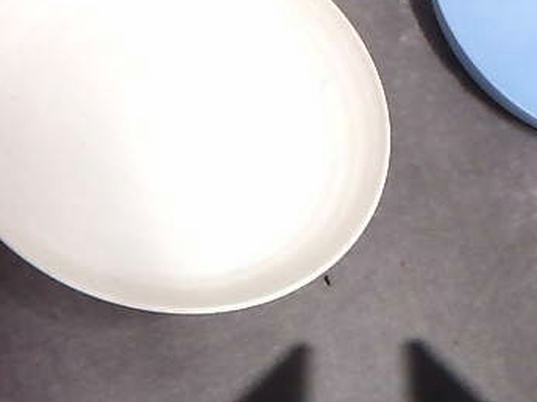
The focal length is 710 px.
[request] if the hand moves 10 centimetres straight ahead, does it still fall short of the white plate at (161,112)
Answer yes or no.
[reply] yes
[request] Relative to my gripper, is the white plate at (161,112) on the left or the right?
[reply] left
